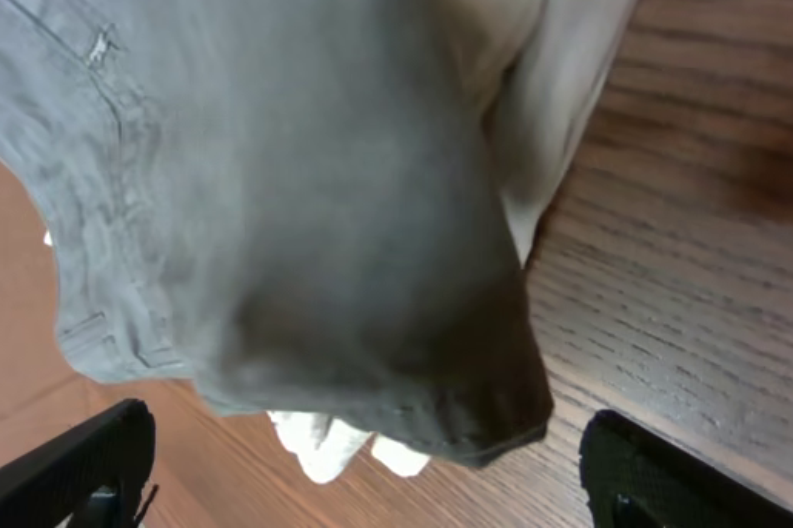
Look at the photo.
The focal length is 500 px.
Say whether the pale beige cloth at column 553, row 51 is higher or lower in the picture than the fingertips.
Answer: higher
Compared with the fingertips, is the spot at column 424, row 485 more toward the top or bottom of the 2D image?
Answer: bottom
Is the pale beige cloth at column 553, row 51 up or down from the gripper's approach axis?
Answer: up
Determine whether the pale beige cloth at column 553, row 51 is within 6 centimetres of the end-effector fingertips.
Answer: no
